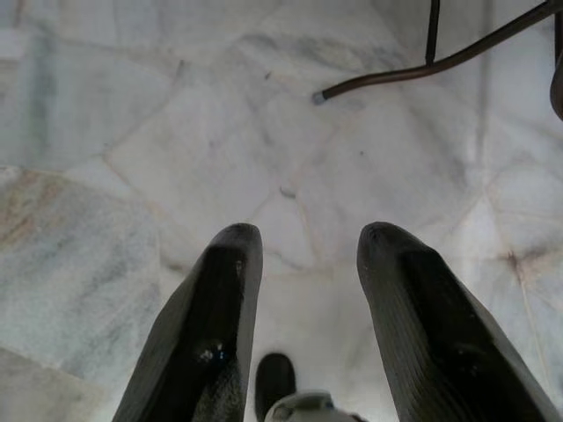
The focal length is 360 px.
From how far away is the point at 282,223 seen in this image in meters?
0.711

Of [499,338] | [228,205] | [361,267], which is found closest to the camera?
[499,338]

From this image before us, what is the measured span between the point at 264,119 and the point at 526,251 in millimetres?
612

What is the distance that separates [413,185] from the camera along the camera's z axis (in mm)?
750

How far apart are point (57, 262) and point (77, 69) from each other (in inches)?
17.83

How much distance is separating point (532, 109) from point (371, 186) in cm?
45.2

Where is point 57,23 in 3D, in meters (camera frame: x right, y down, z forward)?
(-0.544, -0.450, 0.843)

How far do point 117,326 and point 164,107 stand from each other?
1.531 feet

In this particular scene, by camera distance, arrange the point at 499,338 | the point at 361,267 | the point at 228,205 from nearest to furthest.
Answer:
the point at 499,338 < the point at 361,267 < the point at 228,205

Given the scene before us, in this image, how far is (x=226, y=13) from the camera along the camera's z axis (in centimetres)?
85.6

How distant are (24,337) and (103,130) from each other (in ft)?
1.425

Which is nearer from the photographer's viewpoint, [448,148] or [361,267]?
[361,267]

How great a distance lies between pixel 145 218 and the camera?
70.6 cm

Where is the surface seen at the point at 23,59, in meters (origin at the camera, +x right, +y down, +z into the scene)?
(-0.611, -0.355, 0.823)

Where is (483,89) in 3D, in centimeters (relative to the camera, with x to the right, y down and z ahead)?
(47.0, -29.0, 83.8)

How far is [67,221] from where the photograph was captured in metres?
0.700

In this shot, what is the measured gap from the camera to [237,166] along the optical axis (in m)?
0.744

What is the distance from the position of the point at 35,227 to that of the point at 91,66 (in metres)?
0.393

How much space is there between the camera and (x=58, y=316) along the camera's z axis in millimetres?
648

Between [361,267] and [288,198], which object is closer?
[361,267]

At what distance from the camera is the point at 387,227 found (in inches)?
3.58

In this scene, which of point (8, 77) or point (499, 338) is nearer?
point (499, 338)

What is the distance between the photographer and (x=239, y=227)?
0.327ft
